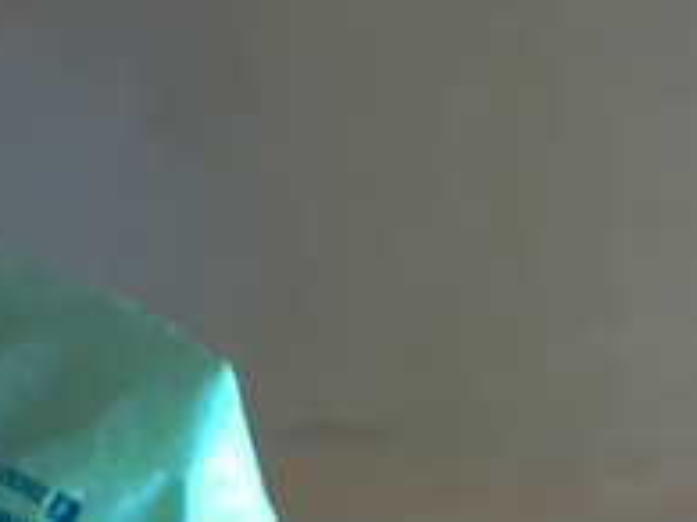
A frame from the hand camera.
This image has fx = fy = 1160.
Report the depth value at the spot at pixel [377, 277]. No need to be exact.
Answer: Roughly 221 millimetres.
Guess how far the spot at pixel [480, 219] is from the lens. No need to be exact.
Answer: Approximately 220 millimetres.
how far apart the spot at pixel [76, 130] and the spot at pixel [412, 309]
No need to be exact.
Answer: 70 millimetres or so.
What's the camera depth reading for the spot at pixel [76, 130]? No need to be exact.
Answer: 213 millimetres, roughly.
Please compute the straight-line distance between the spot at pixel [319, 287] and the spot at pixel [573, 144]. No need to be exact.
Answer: Roughly 50 millimetres.
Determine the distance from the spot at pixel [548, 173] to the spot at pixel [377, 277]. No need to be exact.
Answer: Around 34 millimetres.
